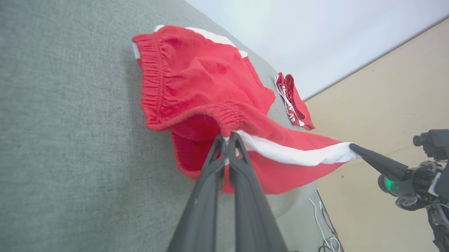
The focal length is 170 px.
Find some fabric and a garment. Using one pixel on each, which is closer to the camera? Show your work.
Fabric: at (296, 109), depth ≈ 52.0 cm
Garment: at (293, 153), depth ≈ 19.0 cm
Depths: 19.0 < 52.0
Answer: garment
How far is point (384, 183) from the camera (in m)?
0.281
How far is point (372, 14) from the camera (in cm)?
80.5
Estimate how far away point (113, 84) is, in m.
0.163
